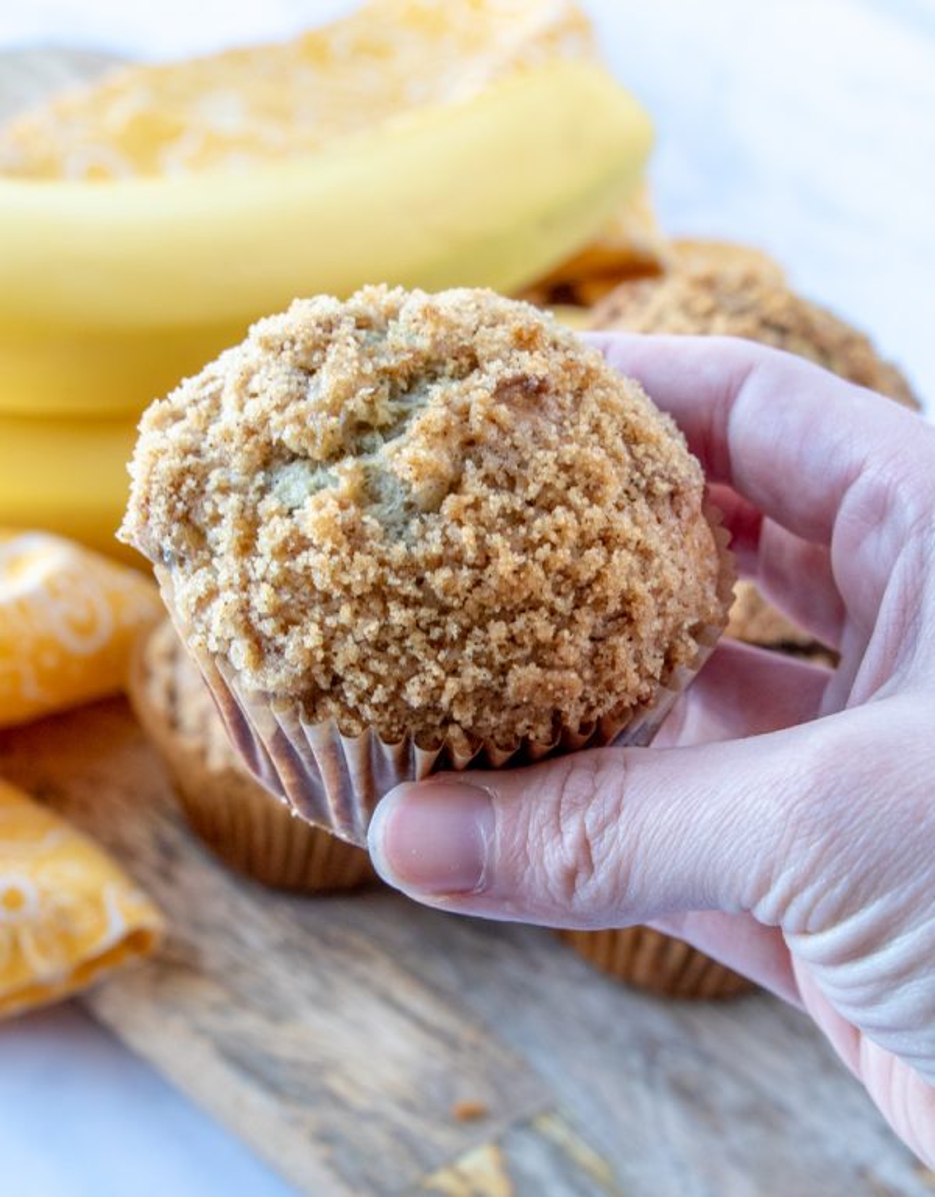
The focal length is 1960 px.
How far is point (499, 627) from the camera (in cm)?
23.3
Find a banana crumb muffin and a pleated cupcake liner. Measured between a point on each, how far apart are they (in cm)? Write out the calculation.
Banana crumb muffin: pixel (430, 521), depth: about 23.3 cm
Pleated cupcake liner: pixel (376, 761), depth: about 24.6 cm
Gap in the image plane: about 3.0 cm
Depth gap = 24.6 - 23.3 = 1.3 cm
Distance = sqrt(gap in the image plane^2 + depth gap^2) = sqrt(3.0^2 + 1.3^2) = 3.3 cm
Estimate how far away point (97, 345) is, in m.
0.367
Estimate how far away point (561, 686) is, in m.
0.237
